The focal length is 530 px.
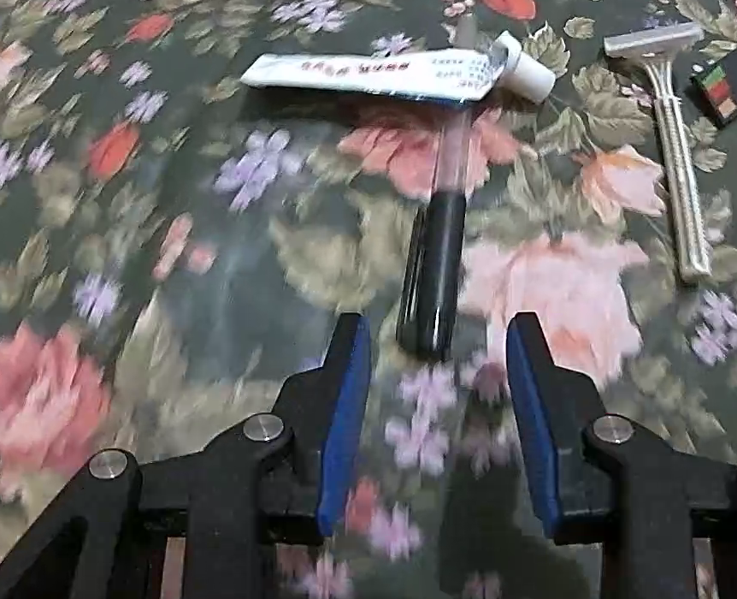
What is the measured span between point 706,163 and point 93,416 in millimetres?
223

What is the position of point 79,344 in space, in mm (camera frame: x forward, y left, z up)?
(141, 87, -17)

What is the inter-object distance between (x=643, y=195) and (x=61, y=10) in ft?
0.869

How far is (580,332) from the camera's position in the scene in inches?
5.63

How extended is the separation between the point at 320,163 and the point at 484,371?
0.262 feet

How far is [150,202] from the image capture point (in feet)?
0.514

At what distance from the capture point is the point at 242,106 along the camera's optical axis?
16.7cm

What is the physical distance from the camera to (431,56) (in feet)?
0.532

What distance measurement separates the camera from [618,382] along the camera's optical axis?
13.8 centimetres

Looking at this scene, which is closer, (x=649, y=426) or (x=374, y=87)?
(x=649, y=426)

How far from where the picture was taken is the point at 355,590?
121 millimetres

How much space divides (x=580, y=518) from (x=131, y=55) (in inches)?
8.39

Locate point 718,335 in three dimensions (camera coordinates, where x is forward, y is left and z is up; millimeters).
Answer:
(142, -110, -17)

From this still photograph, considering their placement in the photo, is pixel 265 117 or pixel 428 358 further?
pixel 265 117

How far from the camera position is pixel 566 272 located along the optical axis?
149mm

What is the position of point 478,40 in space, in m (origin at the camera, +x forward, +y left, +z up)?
(0.178, -0.040, 0.097)

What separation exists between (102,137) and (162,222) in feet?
0.159

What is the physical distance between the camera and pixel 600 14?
0.188m

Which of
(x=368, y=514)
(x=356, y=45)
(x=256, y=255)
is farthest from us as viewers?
(x=356, y=45)

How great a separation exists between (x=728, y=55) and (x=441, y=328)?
6.93 inches

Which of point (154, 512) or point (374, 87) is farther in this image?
point (374, 87)

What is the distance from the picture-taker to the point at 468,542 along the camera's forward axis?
0.411 ft

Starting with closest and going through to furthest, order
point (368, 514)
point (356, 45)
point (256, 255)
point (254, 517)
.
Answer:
point (254, 517), point (368, 514), point (256, 255), point (356, 45)
